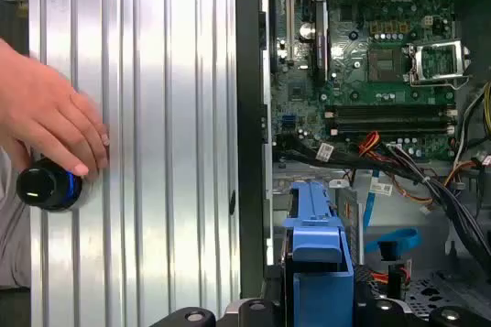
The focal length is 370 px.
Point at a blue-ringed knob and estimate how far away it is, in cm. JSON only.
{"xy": [41, 186], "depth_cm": 40.4}
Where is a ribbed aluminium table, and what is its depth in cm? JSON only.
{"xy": [166, 102], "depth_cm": 46.5}
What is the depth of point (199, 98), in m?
0.468
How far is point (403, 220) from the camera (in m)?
0.463
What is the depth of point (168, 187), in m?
0.463
